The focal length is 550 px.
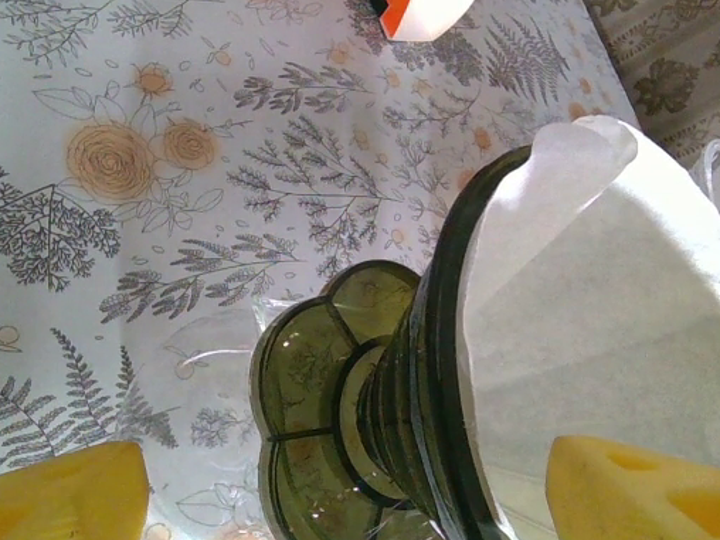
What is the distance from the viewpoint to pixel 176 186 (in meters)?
0.270

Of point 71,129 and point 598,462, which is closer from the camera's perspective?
point 598,462

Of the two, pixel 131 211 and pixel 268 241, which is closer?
pixel 131 211

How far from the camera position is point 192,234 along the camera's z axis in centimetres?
26.7

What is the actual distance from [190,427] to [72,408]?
4.9 centimetres

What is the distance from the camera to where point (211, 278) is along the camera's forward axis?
26.7 centimetres

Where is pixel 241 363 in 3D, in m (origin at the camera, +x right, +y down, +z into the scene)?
(-0.057, 0.045, 0.263)

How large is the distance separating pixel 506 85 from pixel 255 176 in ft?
0.952

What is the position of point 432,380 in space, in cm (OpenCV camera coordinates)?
(1.1, 1.7, 8.6)

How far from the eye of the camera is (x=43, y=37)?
9.86 inches

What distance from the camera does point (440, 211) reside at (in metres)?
0.385

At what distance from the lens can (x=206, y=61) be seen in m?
0.304

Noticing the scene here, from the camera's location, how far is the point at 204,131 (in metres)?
0.290

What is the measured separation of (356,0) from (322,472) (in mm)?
359

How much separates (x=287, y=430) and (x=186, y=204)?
162 millimetres

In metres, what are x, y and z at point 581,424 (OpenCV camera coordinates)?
(0.057, 0.040, 0.144)

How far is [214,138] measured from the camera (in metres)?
0.292

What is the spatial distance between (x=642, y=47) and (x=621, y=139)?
2.249 feet

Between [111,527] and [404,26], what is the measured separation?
15.37 inches

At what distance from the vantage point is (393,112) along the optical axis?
38.7 centimetres

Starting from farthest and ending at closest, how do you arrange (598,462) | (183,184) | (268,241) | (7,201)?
1. (268,241)
2. (183,184)
3. (7,201)
4. (598,462)

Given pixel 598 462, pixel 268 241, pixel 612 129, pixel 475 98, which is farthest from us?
pixel 475 98
